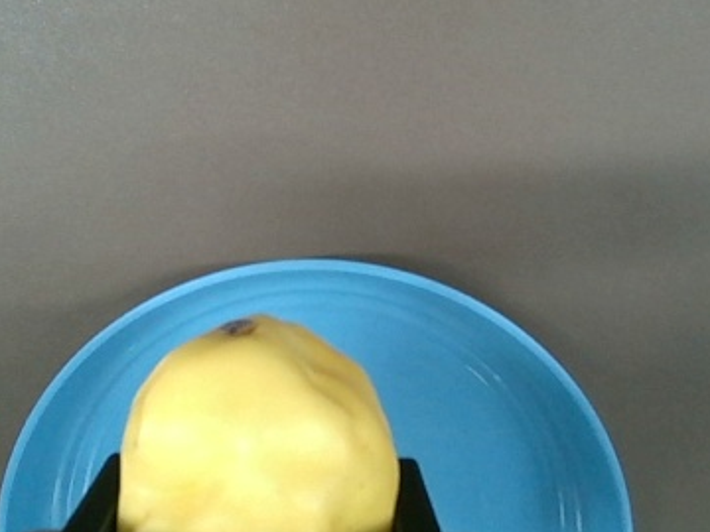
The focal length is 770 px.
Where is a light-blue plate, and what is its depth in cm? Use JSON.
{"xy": [507, 442], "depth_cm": 23.8}
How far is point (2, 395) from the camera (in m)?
0.251
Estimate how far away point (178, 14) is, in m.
0.234
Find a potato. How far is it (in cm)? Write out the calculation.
Pixel: (259, 454)
Opposite edges: (121, 502), (395, 502)
Apparent size = 395 - 121 = 274 px
Real size ~ 4.8 cm
Distance from the camera = focal length * real size / apparent size = 770 * 4.8 / 274 = 13.5 cm
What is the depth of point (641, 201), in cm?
23.9
